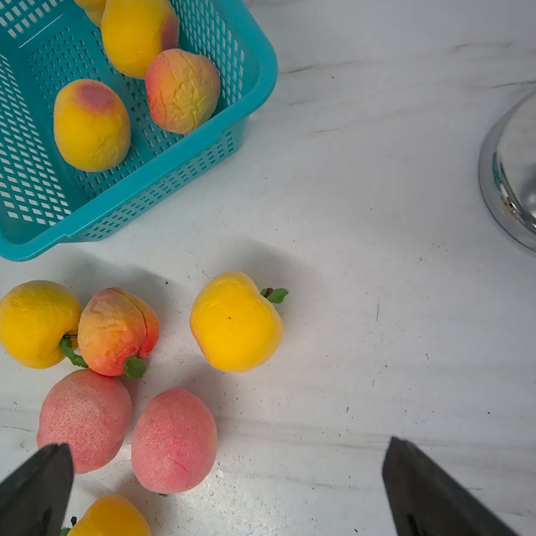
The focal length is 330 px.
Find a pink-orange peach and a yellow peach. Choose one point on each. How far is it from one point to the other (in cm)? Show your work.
Pink-orange peach: at (176, 429), depth ≈ 25.5 cm
Yellow peach: at (91, 117), depth ≈ 30.6 cm
Difference in the image plane ≈ 26.3 cm
Depth difference = 30.6 - 25.5 = 5.1 cm
Straight-line distance = √(difference in the image plane² + depth difference²) = √(26.3² + 5.1²) = 26.8 cm
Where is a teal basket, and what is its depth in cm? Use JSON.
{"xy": [23, 43], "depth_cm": 42.3}
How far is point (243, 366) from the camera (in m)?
0.262
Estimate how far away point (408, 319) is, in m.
0.292
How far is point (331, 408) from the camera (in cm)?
29.3
